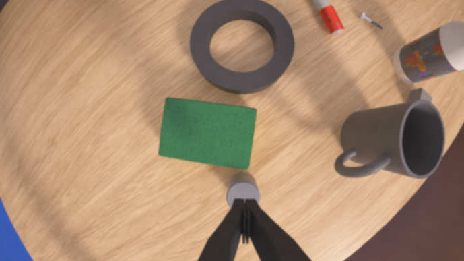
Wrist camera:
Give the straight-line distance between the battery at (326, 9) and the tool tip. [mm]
About 244mm straight-line.

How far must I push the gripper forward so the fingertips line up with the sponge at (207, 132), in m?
Close to 0.055m.

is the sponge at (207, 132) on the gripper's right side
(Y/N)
N.

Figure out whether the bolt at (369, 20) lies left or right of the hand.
That's right.

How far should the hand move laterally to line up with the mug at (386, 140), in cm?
Looks like 11.9cm right.

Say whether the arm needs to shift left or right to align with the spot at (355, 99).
Should be right.

